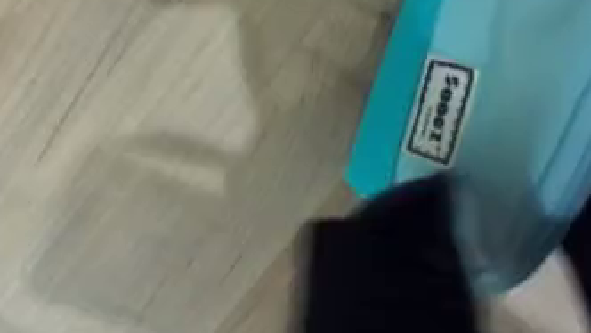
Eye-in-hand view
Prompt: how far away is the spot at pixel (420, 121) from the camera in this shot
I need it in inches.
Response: It's roughly 8.2 in from the lens.

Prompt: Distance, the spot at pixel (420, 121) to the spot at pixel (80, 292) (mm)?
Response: Just about 143 mm.

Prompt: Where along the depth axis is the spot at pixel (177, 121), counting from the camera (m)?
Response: I'd say 0.241 m.

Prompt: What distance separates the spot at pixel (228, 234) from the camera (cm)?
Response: I'd estimate 25.4 cm.

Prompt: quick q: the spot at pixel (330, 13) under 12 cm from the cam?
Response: no

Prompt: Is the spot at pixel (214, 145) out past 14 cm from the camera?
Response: yes

